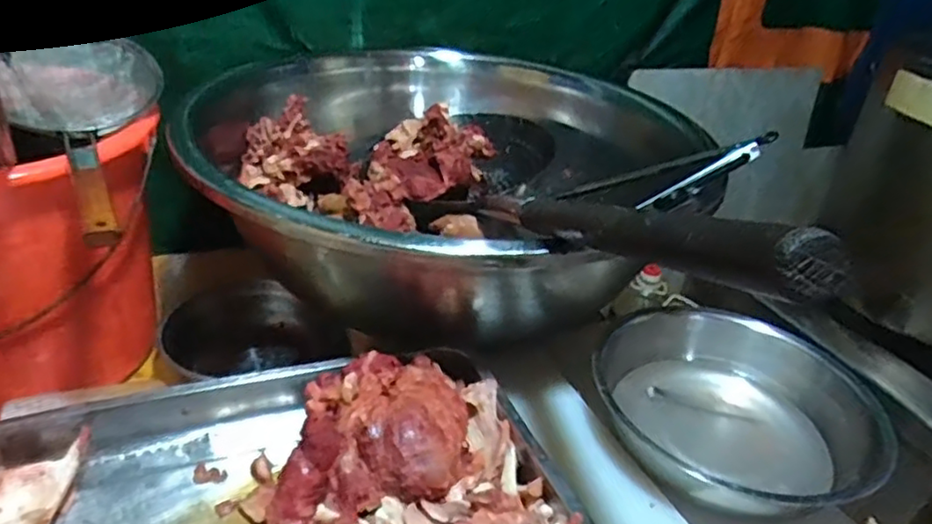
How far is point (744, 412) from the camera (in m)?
0.602
